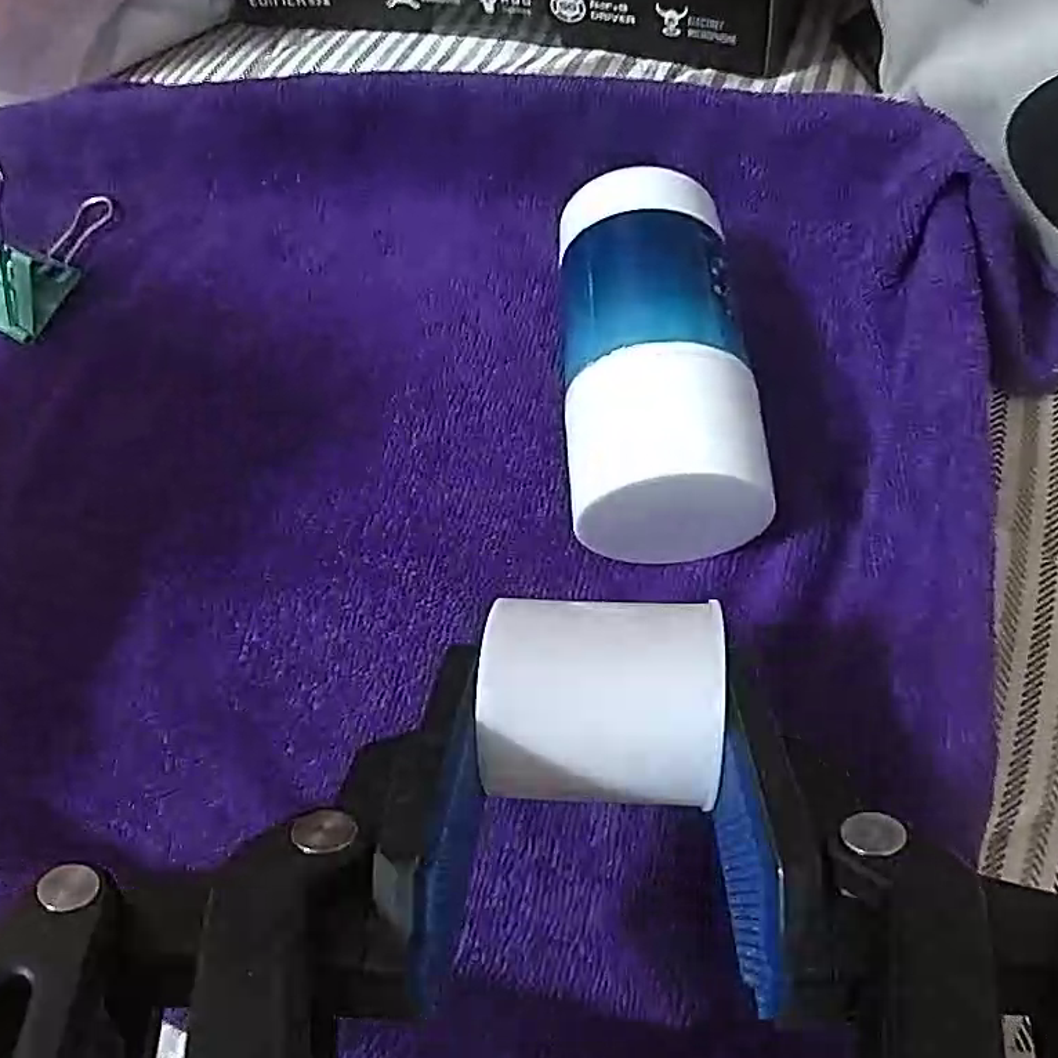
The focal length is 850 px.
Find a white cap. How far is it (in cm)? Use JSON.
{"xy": [669, 473], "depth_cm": 13.5}
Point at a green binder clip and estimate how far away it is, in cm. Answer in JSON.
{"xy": [17, 292], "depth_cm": 20.1}
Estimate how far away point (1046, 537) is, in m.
0.17
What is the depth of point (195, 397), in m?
0.19
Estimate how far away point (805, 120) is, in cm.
17.9
